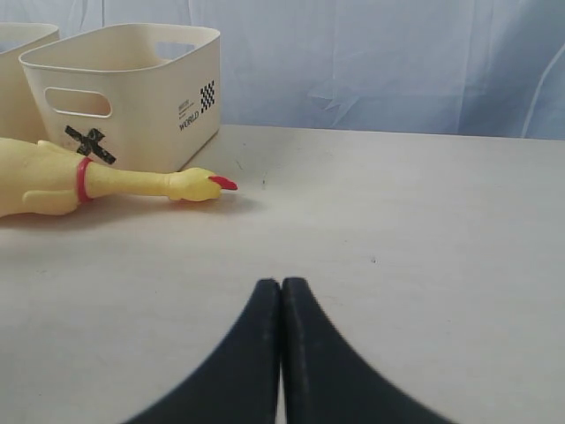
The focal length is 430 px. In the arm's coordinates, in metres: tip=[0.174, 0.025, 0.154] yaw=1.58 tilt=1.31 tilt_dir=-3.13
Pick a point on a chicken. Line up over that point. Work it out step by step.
Chicken: pixel (46, 178)
Going straight down, the gripper lands: below the image
Error right in the image ≈ -0.236 m
Error up in the image ≈ 0.296 m
Image right, in the arm's axes = (cos(yaw), sin(yaw)) = (cos(1.58), sin(1.58)) = (-0.009, 1.000)
Image up, in the arm's axes = (-sin(yaw), cos(yaw)) = (-1.000, -0.009)
Move = error right × image right + error up × image up = -0.236 × (-0.009, 1.000) + 0.296 × (-1.000, -0.009) = (-0.294, -0.239) m
Goal = tip + move = (0.174, 0.025) + (-0.294, -0.239) = (-0.120, -0.214) m
Distance to move = √((-0.294)² + (-0.239)²) = 0.379 m
Lined up before the move (within 0.02 m)? 0.379 ≥ 0.02, so no
